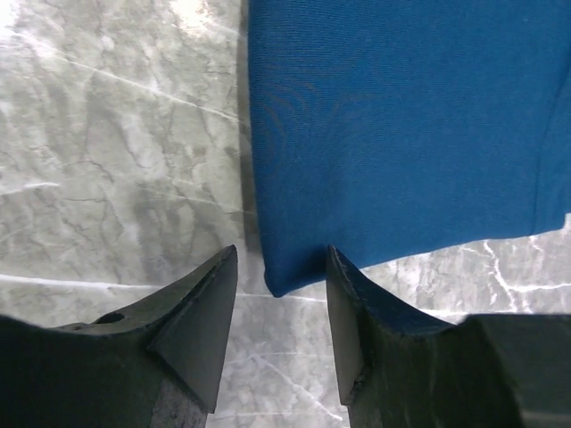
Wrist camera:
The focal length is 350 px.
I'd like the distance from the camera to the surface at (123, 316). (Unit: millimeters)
around 77mm

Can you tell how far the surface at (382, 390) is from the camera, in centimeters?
around 5.9cm

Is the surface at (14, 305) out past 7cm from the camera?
yes

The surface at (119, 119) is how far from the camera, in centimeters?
around 12.2cm

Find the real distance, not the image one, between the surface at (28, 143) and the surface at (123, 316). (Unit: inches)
around 3.0in

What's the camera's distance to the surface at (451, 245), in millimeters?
around 207mm

